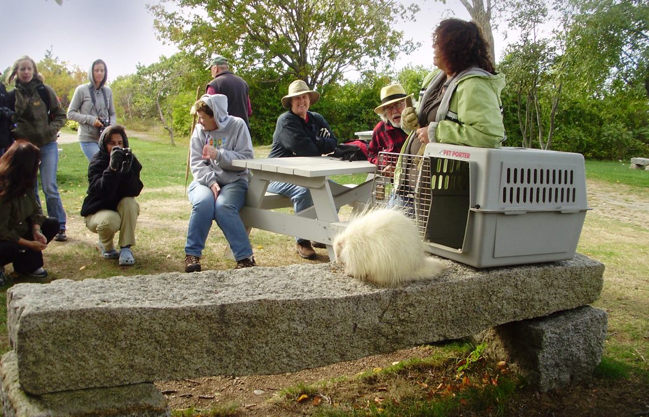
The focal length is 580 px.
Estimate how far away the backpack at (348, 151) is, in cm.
519.1
